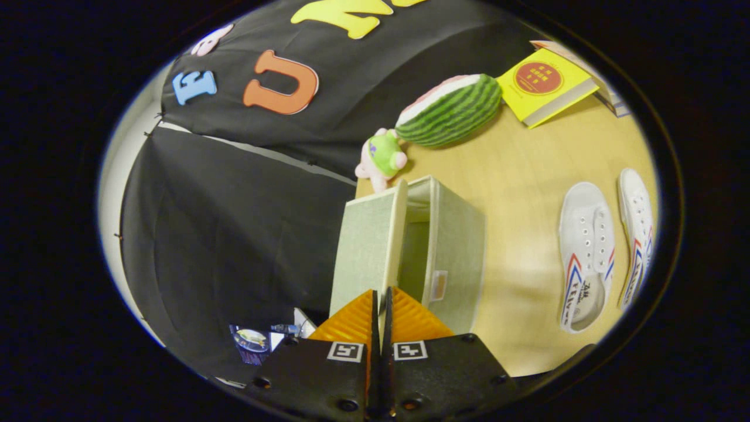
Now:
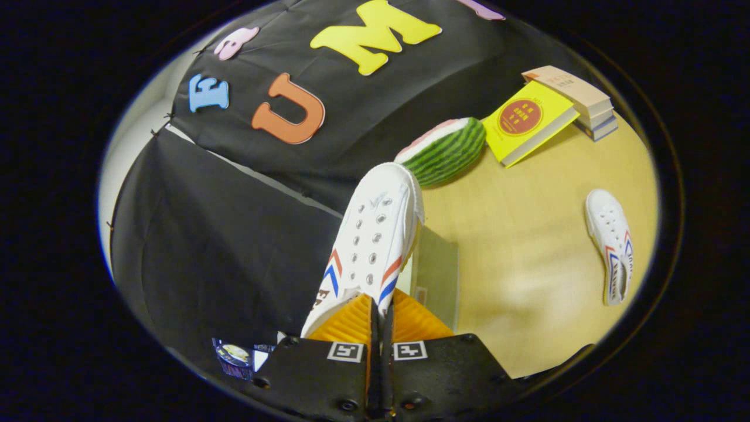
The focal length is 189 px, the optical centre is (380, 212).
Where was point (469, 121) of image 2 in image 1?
[480, 77]
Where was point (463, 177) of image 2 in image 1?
[479, 136]
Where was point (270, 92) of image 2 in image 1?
[257, 70]
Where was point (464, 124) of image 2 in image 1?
[476, 80]
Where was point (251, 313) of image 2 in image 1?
[267, 292]
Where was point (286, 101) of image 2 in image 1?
[275, 75]
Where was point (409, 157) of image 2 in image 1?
[414, 115]
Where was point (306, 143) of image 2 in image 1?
[303, 111]
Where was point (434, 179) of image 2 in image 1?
[445, 138]
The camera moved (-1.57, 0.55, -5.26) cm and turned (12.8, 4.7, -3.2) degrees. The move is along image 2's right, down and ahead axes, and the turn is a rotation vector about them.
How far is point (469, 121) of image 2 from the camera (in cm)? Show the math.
Match in image 1: (480, 77)
Lens distortion: too large to triangulate
Depth ≈ 38.7 cm
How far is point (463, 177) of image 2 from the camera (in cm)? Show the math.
Match in image 1: (479, 136)
Lens distortion: too large to triangulate
Depth ≈ 47.5 cm
